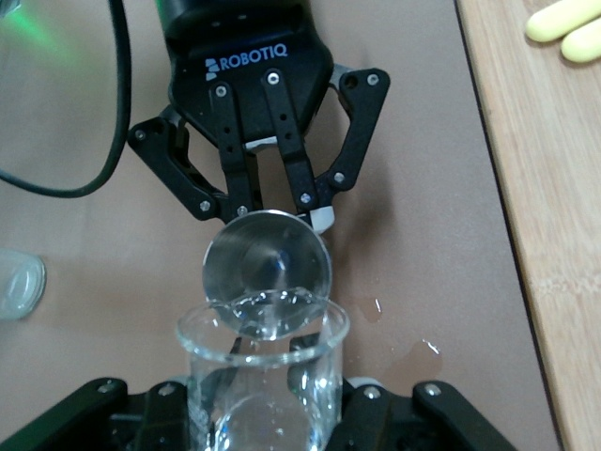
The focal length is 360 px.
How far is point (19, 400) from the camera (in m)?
0.353
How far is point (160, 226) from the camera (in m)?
0.341
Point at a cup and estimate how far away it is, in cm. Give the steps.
Location: (261, 395)
Edges: (189, 380), (341, 375)
Apparent size = sqrt((341 - 189)^2 + (380 - 375)^2) = 152 px
Actual size: about 5.0 cm
Distance from the camera = focal length * actual size / apparent size = 360 * 5.0 / 152 = 11.8 cm
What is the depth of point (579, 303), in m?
0.186
